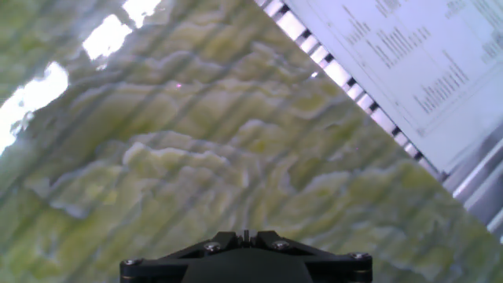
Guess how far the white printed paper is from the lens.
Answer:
Estimated at 43.0 cm.
